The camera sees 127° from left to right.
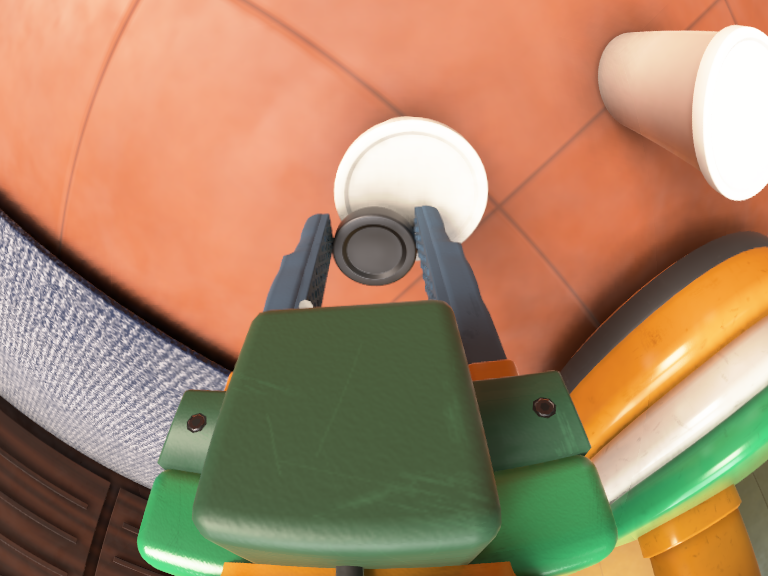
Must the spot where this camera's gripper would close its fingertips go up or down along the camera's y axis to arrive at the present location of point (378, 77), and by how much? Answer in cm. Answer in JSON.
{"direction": "up", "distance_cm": 9.7}

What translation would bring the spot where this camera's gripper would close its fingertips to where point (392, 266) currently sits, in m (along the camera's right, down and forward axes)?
(0.009, 0.020, 0.003)

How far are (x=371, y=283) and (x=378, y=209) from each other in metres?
0.038

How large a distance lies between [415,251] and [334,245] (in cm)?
3.8

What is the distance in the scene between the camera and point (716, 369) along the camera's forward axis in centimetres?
17.0

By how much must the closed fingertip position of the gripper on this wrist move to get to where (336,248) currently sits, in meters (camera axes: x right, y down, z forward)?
(-0.017, 0.012, -0.004)

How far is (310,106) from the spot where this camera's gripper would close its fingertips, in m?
0.097

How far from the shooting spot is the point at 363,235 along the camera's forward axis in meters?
0.159

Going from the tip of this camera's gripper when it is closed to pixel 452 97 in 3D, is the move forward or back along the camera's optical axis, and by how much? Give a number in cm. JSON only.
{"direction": "forward", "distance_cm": 2.6}

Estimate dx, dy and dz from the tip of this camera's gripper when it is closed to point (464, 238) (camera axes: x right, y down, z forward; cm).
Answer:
(4.6, 0.5, 0.8)

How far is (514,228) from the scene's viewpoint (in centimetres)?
24.9

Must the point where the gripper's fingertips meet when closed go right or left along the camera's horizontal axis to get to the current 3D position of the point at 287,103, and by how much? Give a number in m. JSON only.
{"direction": "left", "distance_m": 0.055}

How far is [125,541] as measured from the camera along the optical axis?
439 mm

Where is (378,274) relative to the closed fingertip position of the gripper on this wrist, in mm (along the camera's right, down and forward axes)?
(3, 24, 6)

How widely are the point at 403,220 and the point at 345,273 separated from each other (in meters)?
0.039

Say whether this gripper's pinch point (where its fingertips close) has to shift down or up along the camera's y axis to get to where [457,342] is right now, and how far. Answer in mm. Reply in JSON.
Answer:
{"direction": "down", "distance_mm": 38}

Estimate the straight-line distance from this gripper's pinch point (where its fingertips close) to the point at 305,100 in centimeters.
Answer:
10.0

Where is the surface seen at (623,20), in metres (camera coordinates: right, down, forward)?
(0.164, -0.184, 0.147)

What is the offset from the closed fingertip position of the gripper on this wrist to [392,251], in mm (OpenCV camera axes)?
(9, 13, -2)

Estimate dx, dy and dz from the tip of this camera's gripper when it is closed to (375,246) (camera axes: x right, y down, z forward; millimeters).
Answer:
(1, 11, -3)
